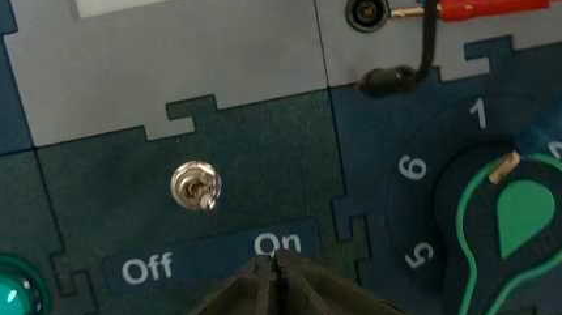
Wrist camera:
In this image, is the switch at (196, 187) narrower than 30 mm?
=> Yes
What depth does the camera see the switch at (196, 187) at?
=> 0.194 m
